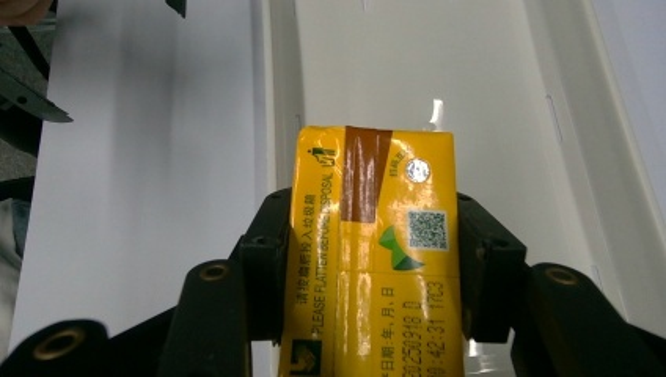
**Depth of the surface at (412, 223) from the viewer?**
Looks like 8.0 cm.

**Which is nearer in depth, the yellow drink carton seen at (369, 236) or the surface at (30, 134)?**
It's the yellow drink carton seen at (369, 236).

**At what distance from the camera does the surface at (263, 316) appear?**
It's 7.3 cm away.

**hey which is further back, the surface at (55, 115) or the surface at (487, 154)**
Probably the surface at (487, 154).

**Say how far the yellow drink carton seen at (369, 236) is from the surface at (575, 33).**
roughly 22.4 cm

